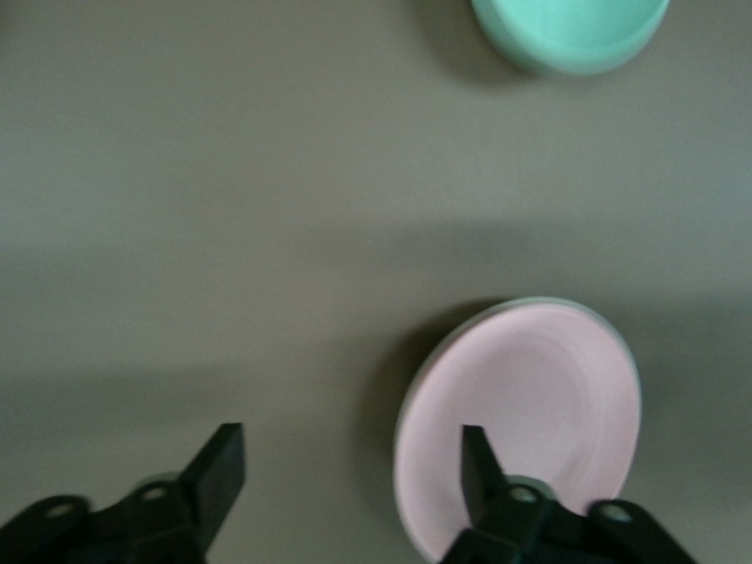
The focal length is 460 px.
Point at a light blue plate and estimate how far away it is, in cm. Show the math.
Position in the image: (565, 35)
Endpoints: (489, 37), (650, 37)
Size in pixels = 650 - 489 = 161 px
Actual size ~ 10.3 cm
Depth = focal length * actual size / size in pixels = 460 * 10.3 / 161 = 29.4 cm
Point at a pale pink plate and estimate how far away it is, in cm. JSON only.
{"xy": [538, 370], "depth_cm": 32.0}
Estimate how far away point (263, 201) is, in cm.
28.1
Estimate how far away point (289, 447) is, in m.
0.307
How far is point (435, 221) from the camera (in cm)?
31.1
